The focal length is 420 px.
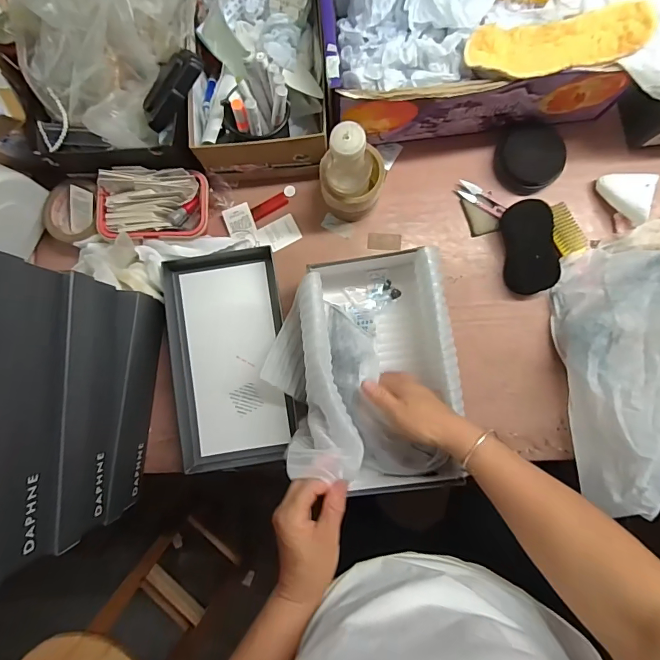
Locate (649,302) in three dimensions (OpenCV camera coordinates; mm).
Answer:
(397, -36, 543)

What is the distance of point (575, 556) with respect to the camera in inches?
14.00

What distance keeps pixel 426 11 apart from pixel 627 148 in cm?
36.3

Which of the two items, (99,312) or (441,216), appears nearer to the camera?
(99,312)

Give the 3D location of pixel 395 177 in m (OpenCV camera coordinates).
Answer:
(0.099, -0.235, 0.636)

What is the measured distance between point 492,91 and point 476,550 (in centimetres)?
63.8

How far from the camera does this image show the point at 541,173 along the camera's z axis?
1.987 feet

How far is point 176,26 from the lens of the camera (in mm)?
535

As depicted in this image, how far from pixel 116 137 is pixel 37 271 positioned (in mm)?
230

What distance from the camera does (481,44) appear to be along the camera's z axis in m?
0.489

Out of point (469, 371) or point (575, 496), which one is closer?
point (575, 496)

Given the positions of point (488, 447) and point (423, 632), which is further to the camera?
point (488, 447)

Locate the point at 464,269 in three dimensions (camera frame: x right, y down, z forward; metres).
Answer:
(0.198, -0.092, 0.628)

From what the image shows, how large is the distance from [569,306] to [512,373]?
11.9 cm

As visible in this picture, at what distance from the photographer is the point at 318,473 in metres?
0.447

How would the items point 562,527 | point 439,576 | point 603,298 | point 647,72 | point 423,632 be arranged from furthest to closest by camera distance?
point 603,298, point 647,72, point 439,576, point 562,527, point 423,632

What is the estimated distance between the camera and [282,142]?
560mm

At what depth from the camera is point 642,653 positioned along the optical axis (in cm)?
31.1

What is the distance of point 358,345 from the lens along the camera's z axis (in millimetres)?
559

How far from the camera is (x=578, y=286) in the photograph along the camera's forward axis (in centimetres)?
60.1

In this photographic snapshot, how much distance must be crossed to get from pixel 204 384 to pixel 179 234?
22.7cm

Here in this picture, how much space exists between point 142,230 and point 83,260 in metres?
0.104

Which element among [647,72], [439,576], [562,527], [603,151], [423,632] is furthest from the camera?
[603,151]
